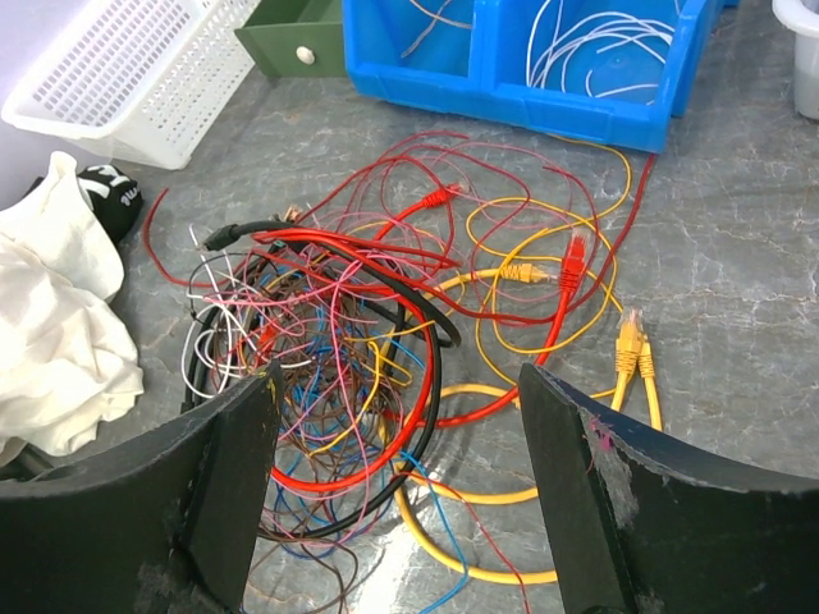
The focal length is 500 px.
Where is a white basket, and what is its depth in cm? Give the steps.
Pixel: (115, 58)
Edges: (47, 51), (236, 89)
Apparent size = sqrt((236 - 47)^2 + (89 - 51)^2) = 193 px
Real size: about 25.6 cm
Distance = focal length * real size / apparent size = 500 * 25.6 / 193 = 66.3 cm
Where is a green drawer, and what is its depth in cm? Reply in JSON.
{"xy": [283, 26], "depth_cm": 54.4}
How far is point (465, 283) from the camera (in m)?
0.408
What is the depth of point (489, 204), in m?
0.434
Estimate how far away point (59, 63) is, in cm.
64.4
